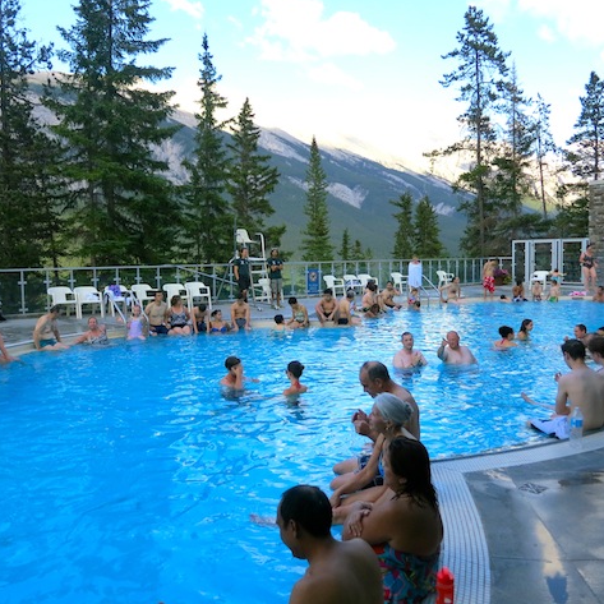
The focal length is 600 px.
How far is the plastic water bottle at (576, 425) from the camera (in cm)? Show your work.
Endpoints: (575, 406), (576, 440)
Actual span ≈ 30.5 cm
Apparent span = sqrt((576 - 575)^2 + (440 - 406)^2) = 34 px
Depth = focal length * actual span / apparent span = 600 * 30.5 / 34 = 538.2 cm
